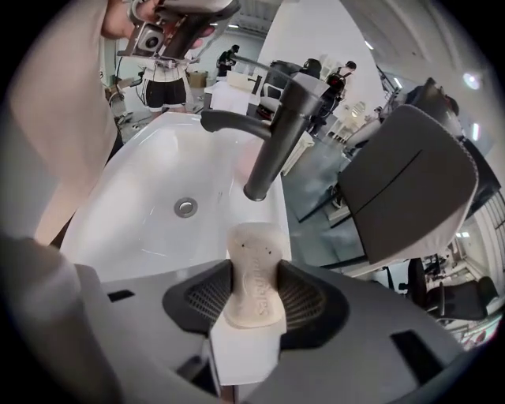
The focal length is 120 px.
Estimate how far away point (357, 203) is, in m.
0.375
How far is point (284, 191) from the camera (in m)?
0.984
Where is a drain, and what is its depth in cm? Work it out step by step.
Position in the image: (185, 206)
Edges: (177, 215), (193, 199)
Size in the image = √((193 − 177)² + (215 − 199)²) = 23 px
Real size ≈ 5.6 cm
Depth = focal length × real size ÷ size in the image = 120 × 5.6 ÷ 23 = 29.2 cm
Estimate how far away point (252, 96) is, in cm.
70.9
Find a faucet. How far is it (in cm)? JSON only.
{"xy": [271, 134], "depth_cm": 13.0}
